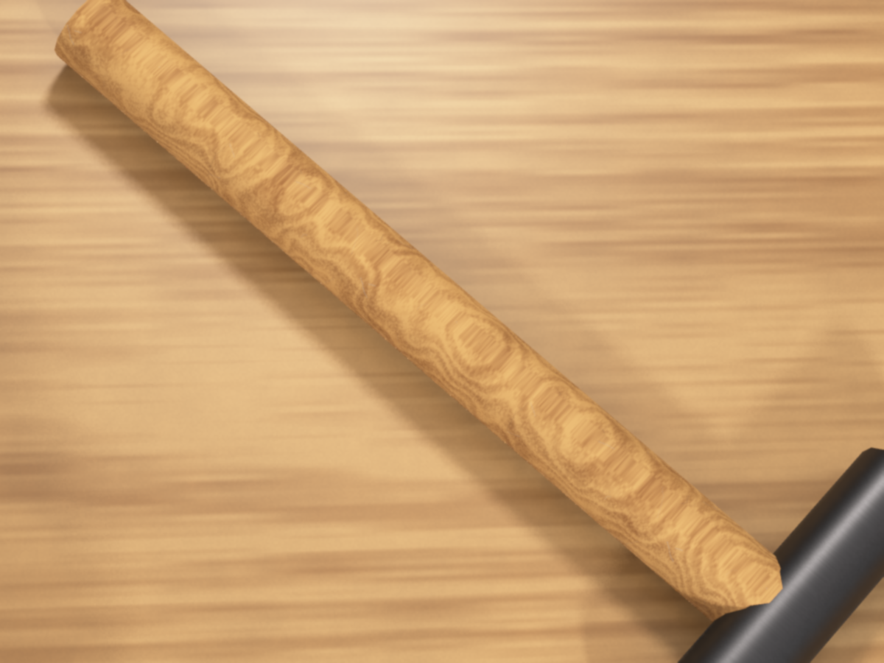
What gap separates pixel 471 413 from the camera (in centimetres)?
82.4

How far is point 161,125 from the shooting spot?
83.4cm

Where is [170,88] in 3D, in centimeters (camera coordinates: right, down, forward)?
(-7.6, -6.8, 83.1)

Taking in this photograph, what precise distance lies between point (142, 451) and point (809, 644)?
0.622 ft

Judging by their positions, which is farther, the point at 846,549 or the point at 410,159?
the point at 410,159

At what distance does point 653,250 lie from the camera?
86.0 cm

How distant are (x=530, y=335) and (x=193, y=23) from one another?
136mm

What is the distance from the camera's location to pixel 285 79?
0.866 metres

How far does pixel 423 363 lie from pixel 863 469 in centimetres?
12.5

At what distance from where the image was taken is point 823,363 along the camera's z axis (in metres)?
0.853

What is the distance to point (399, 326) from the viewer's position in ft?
2.687

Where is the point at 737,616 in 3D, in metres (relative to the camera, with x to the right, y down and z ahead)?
(0.080, 0.077, 0.797)

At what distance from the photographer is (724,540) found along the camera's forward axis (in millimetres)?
802

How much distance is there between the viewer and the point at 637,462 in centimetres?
80.7

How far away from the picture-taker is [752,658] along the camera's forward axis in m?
0.789

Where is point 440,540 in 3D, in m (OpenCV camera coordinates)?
(0.000, 0.058, 0.818)

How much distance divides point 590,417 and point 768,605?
0.070 metres

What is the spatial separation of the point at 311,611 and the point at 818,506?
0.143m

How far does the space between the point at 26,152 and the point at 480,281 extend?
135 millimetres
